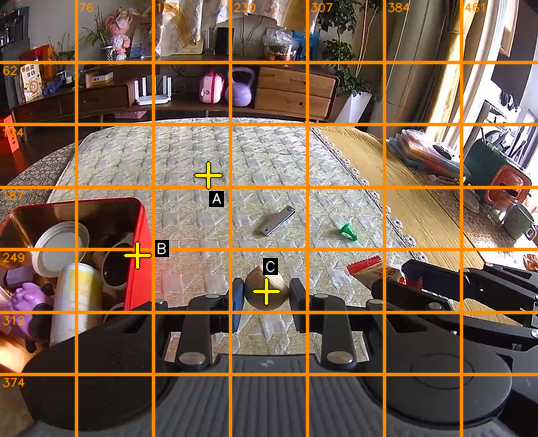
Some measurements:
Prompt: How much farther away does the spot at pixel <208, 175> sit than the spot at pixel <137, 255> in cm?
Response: 18.1 cm

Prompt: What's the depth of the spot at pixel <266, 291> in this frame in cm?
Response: 13.9 cm

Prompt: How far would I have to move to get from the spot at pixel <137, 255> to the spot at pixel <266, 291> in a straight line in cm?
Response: 11.4 cm

